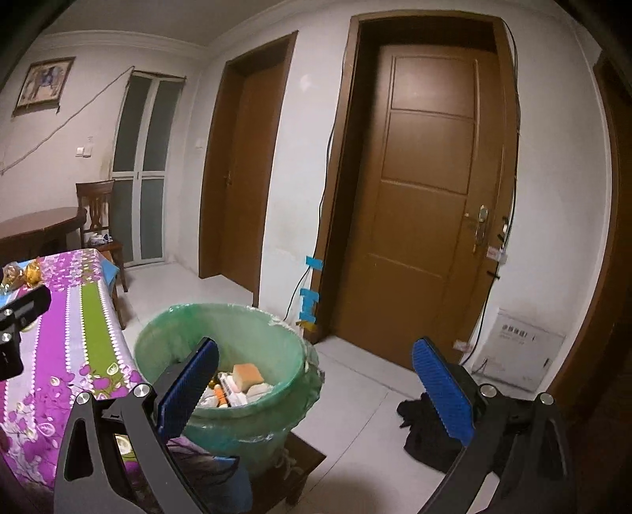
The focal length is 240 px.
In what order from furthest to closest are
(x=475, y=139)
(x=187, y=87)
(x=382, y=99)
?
(x=187, y=87), (x=382, y=99), (x=475, y=139)

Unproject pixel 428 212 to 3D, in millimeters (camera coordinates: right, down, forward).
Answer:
(608, -312, 1190)

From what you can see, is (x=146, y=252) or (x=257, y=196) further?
(x=146, y=252)

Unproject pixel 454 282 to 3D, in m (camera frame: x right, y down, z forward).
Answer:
(0.742, 0.065, 1.151)

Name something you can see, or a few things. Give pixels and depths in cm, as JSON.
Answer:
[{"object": "dark cloth", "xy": [422, 431], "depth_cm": 81.0}, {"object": "brown door", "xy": [427, 197], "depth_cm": 118.1}, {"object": "low wooden stool", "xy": [304, 466], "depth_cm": 35.4}, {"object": "tan sponge-like block", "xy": [247, 375], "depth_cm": 37.9}, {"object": "bin", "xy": [236, 328], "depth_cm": 41.9}]

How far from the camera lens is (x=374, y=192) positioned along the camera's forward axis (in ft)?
4.44

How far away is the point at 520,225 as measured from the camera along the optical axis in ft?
2.49

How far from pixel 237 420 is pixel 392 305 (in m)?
1.30

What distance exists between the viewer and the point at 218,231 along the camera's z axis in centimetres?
222.8

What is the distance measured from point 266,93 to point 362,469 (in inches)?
101.12

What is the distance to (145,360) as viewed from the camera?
259 mm

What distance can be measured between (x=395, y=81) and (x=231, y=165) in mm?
1602

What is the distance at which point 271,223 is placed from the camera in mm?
1556

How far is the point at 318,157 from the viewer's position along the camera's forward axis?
1273mm

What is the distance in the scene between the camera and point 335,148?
1198 millimetres

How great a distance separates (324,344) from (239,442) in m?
1.39

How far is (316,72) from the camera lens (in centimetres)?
116.2

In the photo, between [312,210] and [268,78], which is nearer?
[312,210]
